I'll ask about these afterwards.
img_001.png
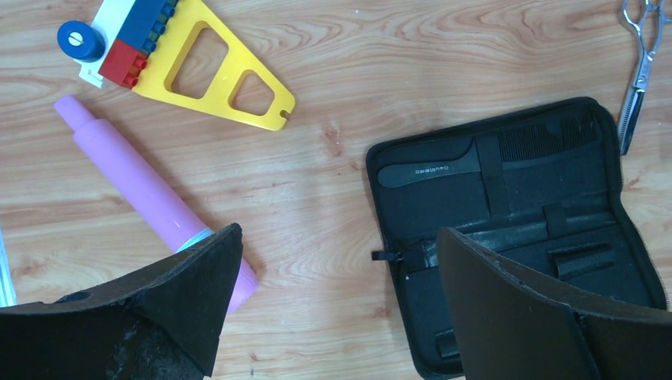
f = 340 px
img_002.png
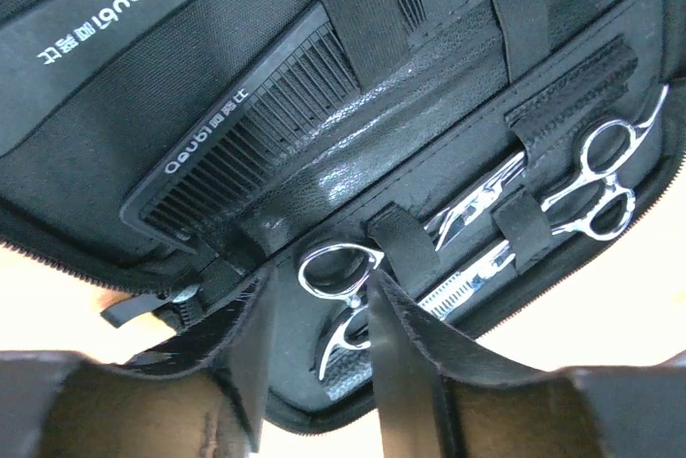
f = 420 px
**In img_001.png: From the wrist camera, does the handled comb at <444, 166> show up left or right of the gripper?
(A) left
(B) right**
(B)

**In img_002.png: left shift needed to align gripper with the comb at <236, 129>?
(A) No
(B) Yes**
(B)

